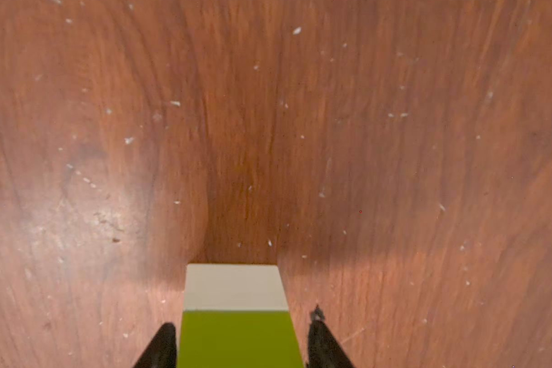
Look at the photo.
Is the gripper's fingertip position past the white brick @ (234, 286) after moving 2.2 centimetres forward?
yes
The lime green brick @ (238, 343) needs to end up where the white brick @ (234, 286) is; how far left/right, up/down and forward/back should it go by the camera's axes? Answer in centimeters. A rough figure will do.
left: 0 centimetres, then up: 1 centimetre, then forward: 2 centimetres
